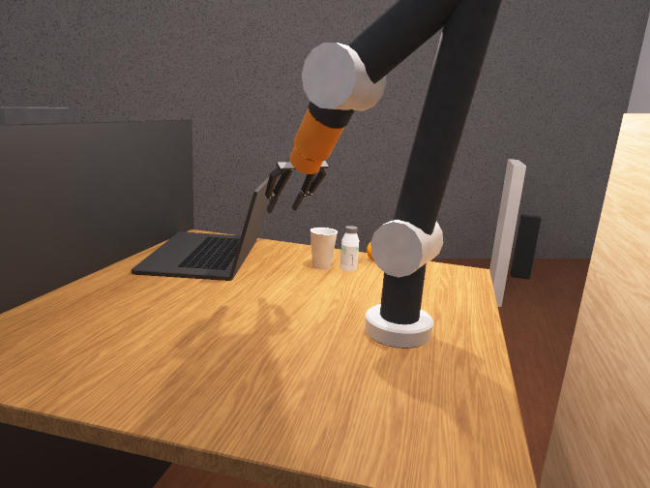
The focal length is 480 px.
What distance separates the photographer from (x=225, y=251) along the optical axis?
1.272 metres

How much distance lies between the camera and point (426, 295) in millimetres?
1086

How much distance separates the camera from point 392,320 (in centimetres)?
85.7

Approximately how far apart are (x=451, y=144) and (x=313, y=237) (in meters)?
0.518

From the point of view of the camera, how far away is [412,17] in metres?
0.691

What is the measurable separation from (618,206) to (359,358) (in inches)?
29.21

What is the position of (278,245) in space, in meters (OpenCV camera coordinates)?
(-0.135, 0.005, 1.395)

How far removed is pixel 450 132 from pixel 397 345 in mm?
372

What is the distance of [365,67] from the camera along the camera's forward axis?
724 millimetres

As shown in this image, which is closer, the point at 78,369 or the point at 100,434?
the point at 100,434

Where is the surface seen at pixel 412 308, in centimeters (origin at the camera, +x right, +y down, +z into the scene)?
(15.7, 11.5, 84.8)

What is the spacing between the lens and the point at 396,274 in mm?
816

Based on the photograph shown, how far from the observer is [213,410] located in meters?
0.651

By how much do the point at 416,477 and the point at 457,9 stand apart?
0.634 metres

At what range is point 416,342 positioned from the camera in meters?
0.839

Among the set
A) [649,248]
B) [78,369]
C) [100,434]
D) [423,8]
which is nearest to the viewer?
[100,434]

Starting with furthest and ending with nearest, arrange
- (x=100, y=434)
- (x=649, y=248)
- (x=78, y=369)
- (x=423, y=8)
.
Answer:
(x=649, y=248), (x=78, y=369), (x=423, y=8), (x=100, y=434)

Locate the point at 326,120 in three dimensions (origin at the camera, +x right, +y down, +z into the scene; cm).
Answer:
(0.3, -20.1, 78.3)

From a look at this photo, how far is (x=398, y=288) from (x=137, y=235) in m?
0.737

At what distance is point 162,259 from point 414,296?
651 millimetres

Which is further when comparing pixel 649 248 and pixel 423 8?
pixel 649 248

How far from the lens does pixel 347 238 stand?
1.197 metres
